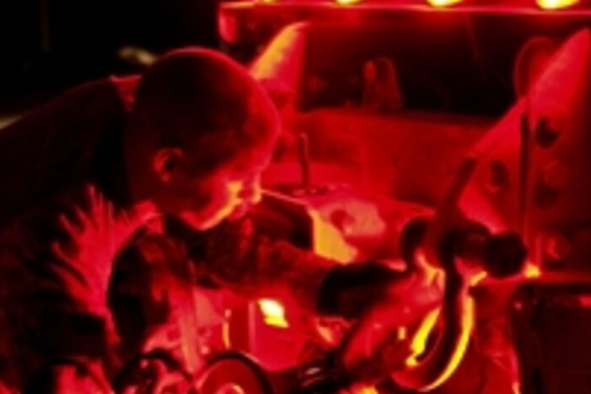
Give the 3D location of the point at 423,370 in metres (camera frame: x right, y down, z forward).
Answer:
(0.27, 0.37, 4.29)

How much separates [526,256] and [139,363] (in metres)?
0.82

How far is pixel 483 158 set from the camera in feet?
13.7

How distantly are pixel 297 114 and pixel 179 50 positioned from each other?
112cm

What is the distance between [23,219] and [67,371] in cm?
35

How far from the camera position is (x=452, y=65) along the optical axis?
5.37 metres

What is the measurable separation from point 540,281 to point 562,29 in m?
0.65

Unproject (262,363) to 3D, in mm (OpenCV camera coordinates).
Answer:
(-81, 404, 4903)

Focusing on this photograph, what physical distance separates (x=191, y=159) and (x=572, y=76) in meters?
0.78

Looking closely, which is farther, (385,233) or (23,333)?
(385,233)

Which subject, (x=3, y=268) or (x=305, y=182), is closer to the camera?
(x=3, y=268)

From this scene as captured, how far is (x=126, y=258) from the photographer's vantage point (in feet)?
15.0

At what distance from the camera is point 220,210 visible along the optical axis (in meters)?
4.11

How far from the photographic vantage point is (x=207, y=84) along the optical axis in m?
3.96

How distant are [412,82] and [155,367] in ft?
5.00

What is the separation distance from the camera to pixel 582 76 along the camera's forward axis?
4.05 meters

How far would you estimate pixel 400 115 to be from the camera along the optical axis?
4963 millimetres

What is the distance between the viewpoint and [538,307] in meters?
3.91

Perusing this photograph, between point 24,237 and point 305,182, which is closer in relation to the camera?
point 24,237

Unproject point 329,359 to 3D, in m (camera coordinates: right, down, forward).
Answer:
(0.07, 0.34, 4.23)

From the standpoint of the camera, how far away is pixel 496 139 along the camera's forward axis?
419 centimetres
